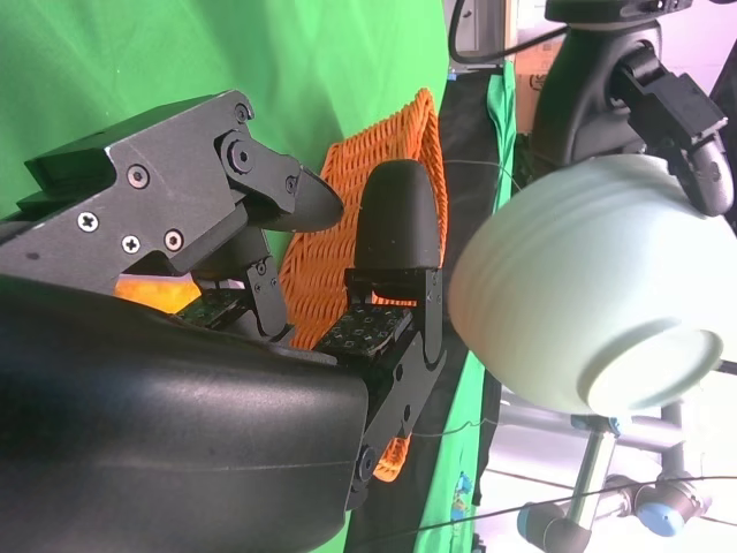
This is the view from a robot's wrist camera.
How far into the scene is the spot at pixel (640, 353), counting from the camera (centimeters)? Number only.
23.1

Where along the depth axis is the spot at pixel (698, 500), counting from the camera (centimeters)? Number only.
141.5

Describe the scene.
A black robotic gripper is in the foreground, over a green cloth with an orange woven basket on it. To the right, another black gripper is holding a pale bowl. Behind them are cables and a silvery robot arm with blue joint caps.

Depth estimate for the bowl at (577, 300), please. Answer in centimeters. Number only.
23.6

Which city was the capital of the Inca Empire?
Cusco was the capital of the Inca Empire.

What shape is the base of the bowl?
The base of the bowl is a round ring.

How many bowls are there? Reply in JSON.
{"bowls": 1}

